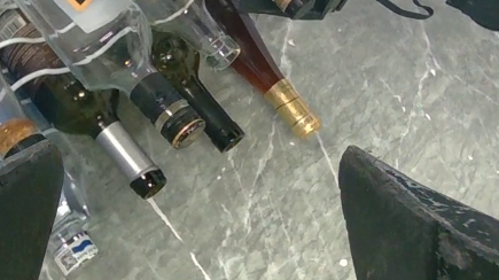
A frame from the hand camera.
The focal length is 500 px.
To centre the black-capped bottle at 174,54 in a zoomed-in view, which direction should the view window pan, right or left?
left
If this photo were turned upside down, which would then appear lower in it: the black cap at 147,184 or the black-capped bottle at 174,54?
the black-capped bottle
